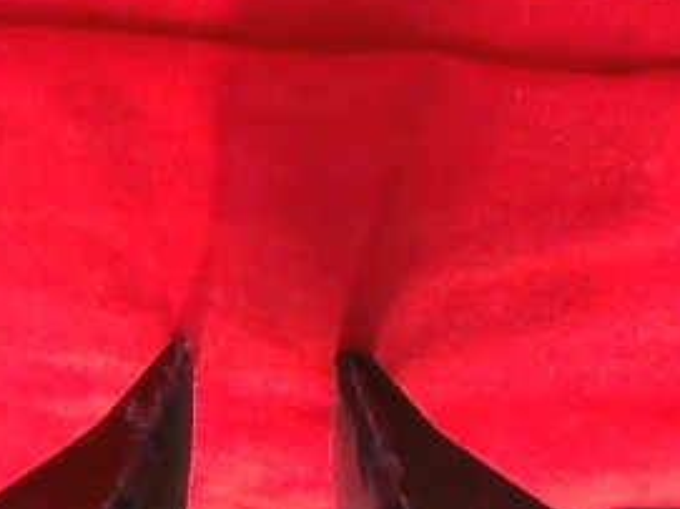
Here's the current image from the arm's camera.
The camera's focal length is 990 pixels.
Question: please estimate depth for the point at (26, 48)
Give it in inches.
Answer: 4.5 inches

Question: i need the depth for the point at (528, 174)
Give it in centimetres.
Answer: 12.3 centimetres

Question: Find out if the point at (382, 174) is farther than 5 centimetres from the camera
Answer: yes

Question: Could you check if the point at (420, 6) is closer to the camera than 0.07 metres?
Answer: no

